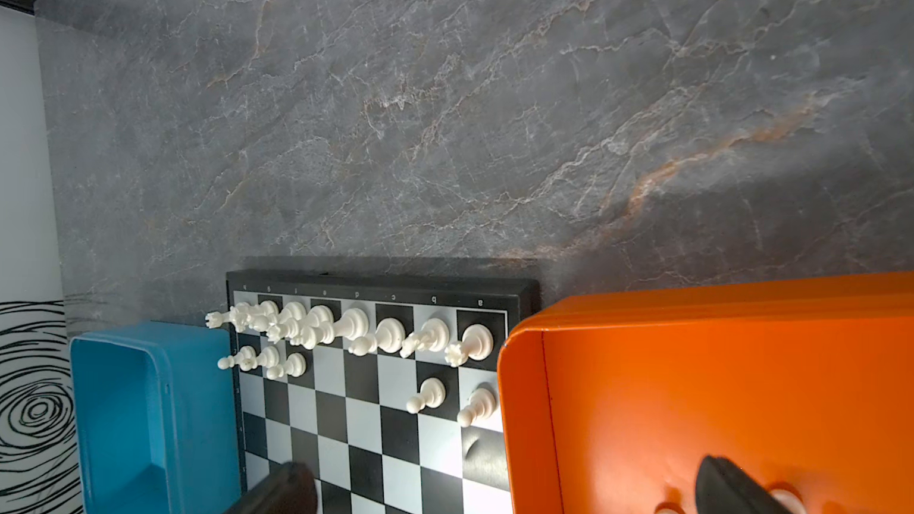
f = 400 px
Left or right: which way must the jaws travel to line up with the orange tray located at column 895, row 393? Use a full sentence.
The orange tray located at column 895, row 393 is positioned to the gripper's right.

Is the gripper going to be short of the orange tray located at column 895, row 393 even after moving 11 centimeters in the direction it points? True or false?
false

